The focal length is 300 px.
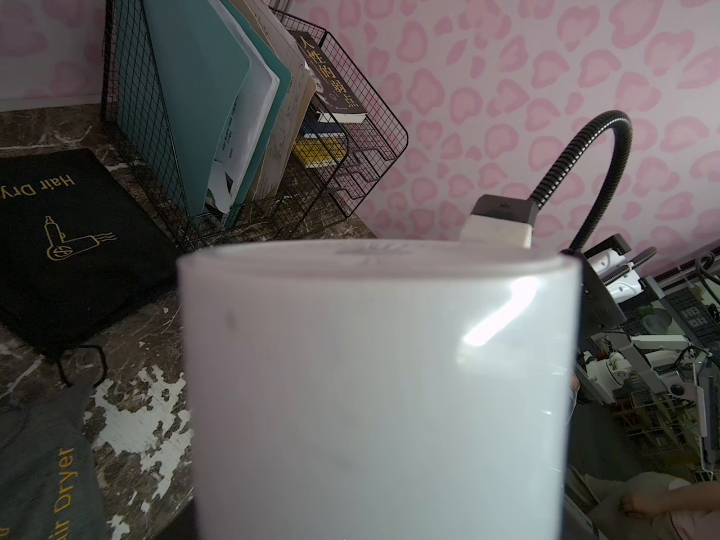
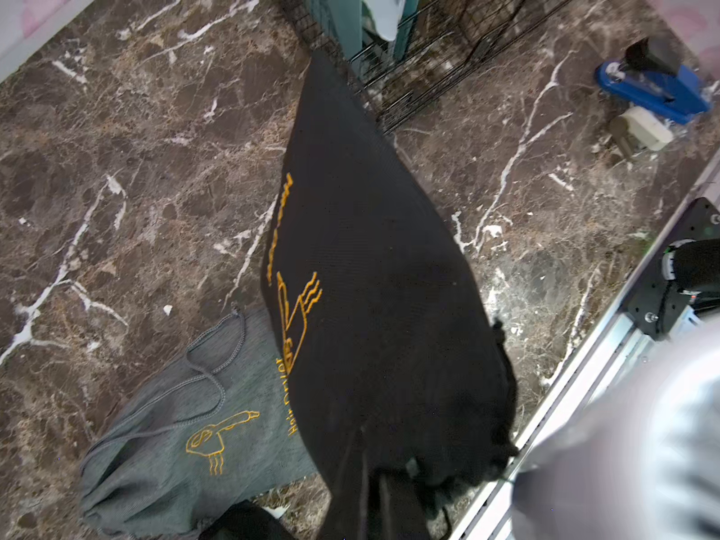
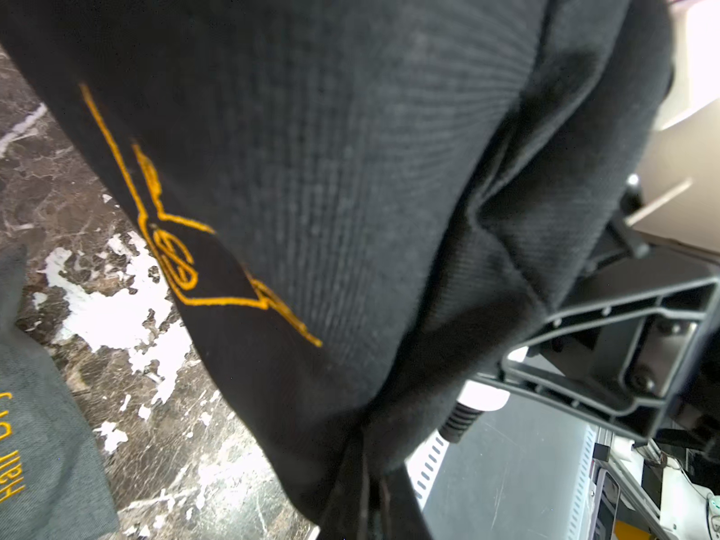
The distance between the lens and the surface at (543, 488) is 0.510 m.
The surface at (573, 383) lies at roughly 0.114 m from the camera.
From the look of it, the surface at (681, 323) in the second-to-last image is 0.401 m from the camera.
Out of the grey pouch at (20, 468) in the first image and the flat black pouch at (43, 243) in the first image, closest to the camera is the grey pouch.
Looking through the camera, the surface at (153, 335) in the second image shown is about 0.346 m away.
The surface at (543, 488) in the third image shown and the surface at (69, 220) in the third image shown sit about 0.724 m from each other.
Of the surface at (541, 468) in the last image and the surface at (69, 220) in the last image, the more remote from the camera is the surface at (541, 468) in the last image.
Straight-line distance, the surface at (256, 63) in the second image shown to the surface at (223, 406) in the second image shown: 0.357 m.
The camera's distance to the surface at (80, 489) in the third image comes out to 0.230 m.
